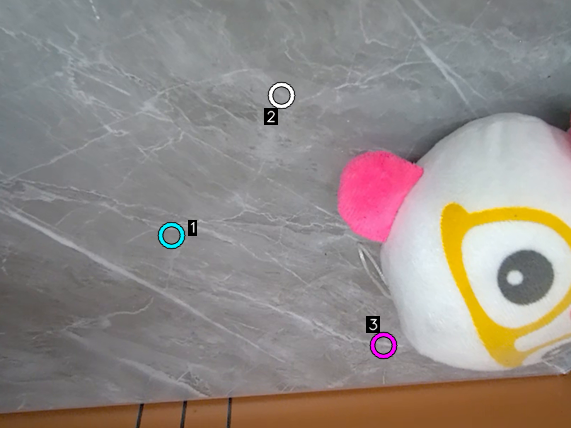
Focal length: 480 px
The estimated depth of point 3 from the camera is 348mm.
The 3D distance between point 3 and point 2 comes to 214mm.
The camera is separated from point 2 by 199mm.
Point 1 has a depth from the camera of 261mm.
